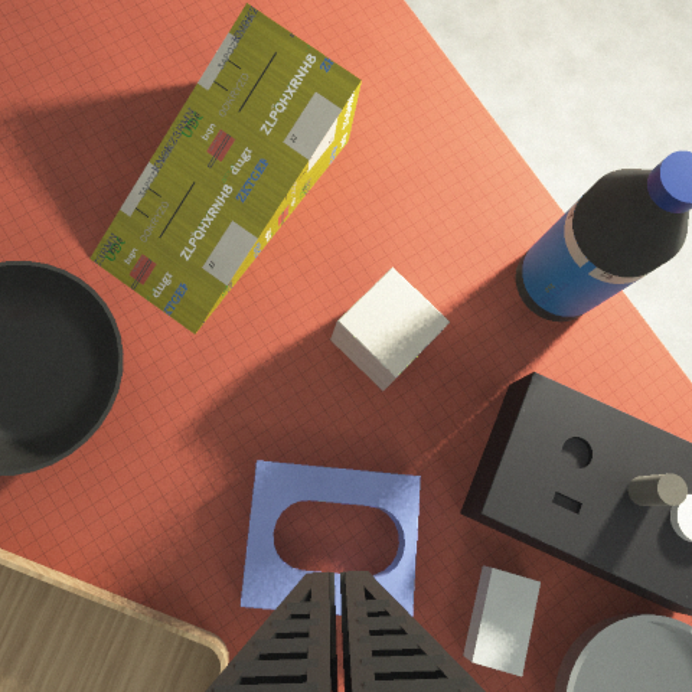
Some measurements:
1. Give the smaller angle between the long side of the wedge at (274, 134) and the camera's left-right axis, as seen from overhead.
About 55°.
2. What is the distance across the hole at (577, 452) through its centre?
About 2.1 centimetres.
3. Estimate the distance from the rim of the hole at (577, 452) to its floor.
About 0.6 centimetres.
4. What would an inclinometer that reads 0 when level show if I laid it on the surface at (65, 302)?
About 49°.
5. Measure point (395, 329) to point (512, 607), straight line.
About 19.7 centimetres.
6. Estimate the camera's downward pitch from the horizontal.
About 75°.
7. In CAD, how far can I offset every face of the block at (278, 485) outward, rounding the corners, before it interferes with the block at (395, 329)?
About 5.9 centimetres.
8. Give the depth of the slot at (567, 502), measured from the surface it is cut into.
About 0.5 centimetres.
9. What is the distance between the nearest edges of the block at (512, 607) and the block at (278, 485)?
About 4.3 centimetres.
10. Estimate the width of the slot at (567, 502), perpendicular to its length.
About 0.8 centimetres.
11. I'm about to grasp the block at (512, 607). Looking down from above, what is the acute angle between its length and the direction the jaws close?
About 72°.
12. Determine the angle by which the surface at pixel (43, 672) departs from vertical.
About 90°.
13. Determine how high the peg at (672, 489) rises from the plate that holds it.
About 3.5 centimetres.
